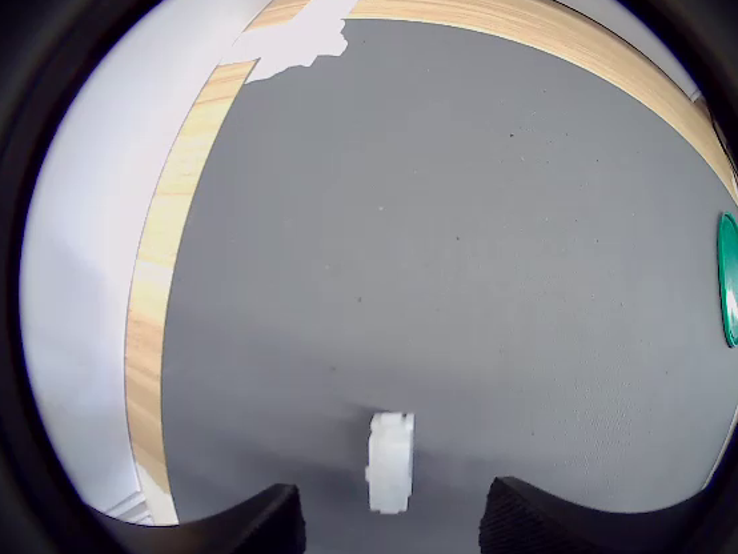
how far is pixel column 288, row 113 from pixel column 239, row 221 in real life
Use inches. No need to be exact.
2 inches
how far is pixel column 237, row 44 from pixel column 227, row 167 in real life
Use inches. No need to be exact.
3 inches
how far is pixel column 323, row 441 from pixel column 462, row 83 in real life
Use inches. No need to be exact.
5 inches
